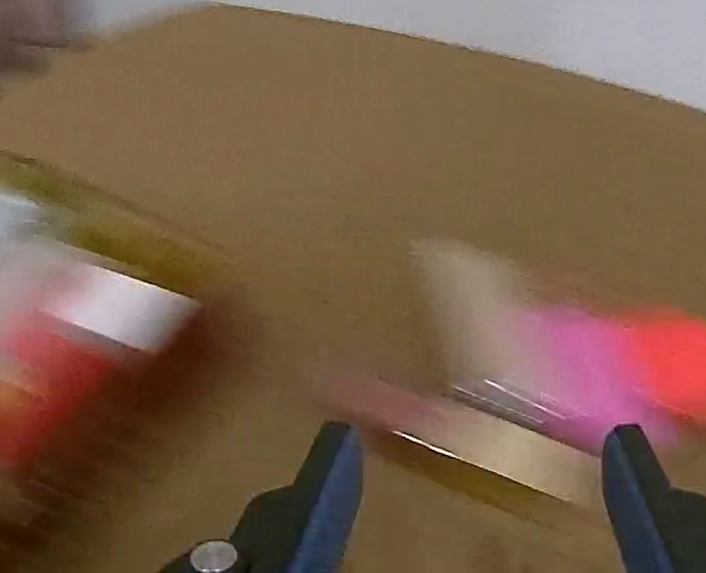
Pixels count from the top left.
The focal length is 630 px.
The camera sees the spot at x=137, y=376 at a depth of 20.1 centimeters.
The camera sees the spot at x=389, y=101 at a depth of 37.8 centimeters.
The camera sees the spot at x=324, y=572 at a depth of 8.7 centimeters.
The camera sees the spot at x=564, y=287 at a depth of 24.3 centimeters.
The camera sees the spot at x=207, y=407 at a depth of 21.2 centimeters.
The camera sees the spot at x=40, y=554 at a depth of 16.9 centimeters.
